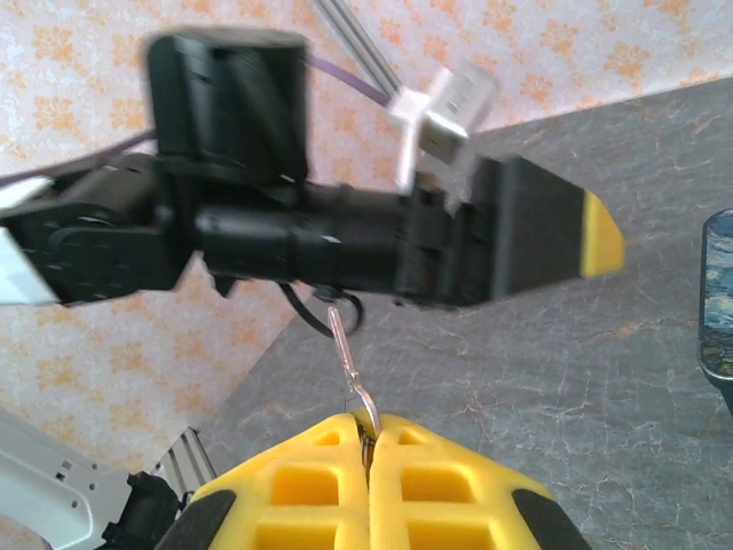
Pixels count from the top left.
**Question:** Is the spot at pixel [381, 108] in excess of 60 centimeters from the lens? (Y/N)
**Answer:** Y

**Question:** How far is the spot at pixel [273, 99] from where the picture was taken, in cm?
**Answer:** Depth: 18.8 centimeters.

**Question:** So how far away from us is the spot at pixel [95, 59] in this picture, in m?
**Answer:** The spot at pixel [95, 59] sits about 0.646 meters away.

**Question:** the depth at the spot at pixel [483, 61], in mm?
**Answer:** The depth is 726 millimeters.

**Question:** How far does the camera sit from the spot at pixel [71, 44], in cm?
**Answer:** Maybe 62.9 centimeters.

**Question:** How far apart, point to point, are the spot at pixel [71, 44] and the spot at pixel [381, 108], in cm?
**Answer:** About 52.8 centimeters apart.

